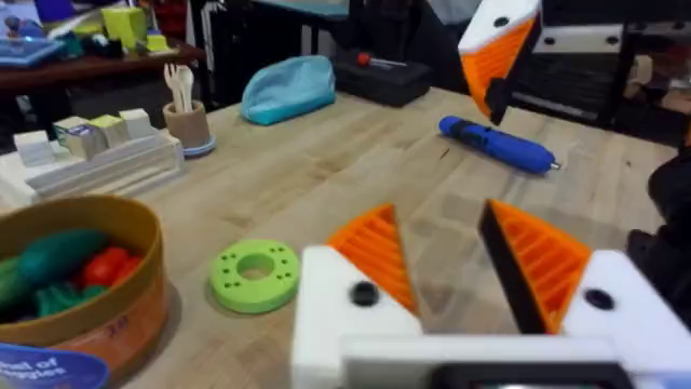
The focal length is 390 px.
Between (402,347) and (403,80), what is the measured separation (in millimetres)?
788

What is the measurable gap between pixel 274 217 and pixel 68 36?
4.387 feet

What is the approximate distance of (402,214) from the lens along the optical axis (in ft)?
1.688

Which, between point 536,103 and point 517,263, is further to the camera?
point 536,103

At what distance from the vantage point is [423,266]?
17.09 inches

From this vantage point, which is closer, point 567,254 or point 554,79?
point 567,254

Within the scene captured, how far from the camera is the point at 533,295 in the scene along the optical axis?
12.5 cm

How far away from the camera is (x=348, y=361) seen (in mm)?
93

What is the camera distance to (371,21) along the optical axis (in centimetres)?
167.0

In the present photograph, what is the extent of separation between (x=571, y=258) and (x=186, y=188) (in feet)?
1.617

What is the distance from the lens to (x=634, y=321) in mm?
103

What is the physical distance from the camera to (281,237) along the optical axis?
458mm

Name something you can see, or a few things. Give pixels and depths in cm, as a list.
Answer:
- blue pen-shaped electric screwdriver [497,145]: 64.8 cm

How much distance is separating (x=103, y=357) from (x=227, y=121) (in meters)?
0.518

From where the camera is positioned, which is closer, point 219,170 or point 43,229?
point 43,229

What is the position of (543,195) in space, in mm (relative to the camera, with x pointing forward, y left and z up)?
(580, -296, 5)

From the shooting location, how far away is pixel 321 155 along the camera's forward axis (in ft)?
2.086

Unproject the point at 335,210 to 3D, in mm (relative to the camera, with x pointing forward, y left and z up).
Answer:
(511, 10, -15)
